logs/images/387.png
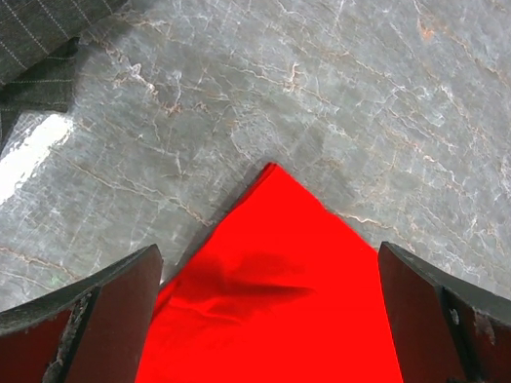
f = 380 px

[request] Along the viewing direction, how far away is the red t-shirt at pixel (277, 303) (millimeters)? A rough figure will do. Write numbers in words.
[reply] Two hundred seventy-seven millimetres.
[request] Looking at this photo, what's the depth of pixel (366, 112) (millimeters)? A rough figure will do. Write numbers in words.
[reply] Three hundred thirteen millimetres.
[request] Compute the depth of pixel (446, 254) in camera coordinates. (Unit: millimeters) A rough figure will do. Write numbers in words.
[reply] Three hundred sixty-nine millimetres.
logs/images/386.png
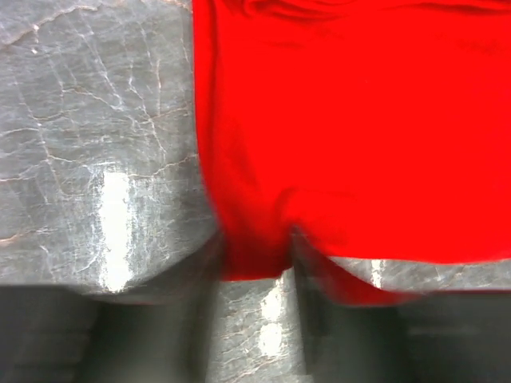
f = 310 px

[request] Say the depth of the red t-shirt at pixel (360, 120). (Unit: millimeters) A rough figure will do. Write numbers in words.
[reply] One hundred sixty millimetres.
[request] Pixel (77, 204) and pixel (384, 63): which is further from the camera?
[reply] Pixel (384, 63).
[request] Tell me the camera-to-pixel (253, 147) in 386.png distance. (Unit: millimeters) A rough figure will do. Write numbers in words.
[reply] One hundred forty-nine millimetres.
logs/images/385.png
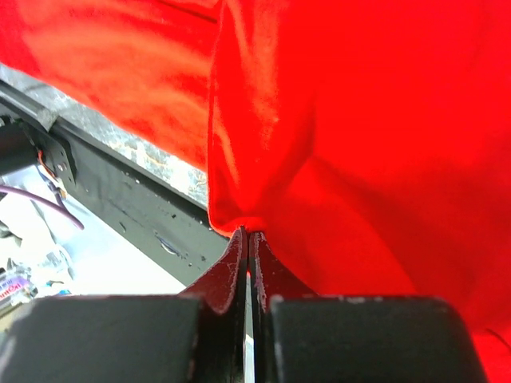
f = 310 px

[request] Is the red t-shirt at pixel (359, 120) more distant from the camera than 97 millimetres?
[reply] Yes.
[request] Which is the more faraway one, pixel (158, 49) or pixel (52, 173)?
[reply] Pixel (52, 173).
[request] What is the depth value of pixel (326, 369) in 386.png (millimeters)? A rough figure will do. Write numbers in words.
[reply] Seventy-three millimetres.
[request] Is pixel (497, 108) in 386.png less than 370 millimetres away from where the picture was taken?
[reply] Yes.
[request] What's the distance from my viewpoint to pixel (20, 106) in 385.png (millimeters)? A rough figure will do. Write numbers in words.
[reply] Four hundred thirty-five millimetres.
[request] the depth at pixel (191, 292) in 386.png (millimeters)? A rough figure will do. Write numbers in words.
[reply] Seventy-nine millimetres.
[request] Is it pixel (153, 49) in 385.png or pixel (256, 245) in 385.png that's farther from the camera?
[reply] Pixel (153, 49) in 385.png.
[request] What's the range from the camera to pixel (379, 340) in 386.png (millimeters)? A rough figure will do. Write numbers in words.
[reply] Forty-six millimetres.
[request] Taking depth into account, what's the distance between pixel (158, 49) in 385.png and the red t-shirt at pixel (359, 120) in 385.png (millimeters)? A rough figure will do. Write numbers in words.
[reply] One hundred thirty-seven millimetres.
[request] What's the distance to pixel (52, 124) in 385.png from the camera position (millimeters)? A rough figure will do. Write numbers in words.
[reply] Three hundred ninety-four millimetres.
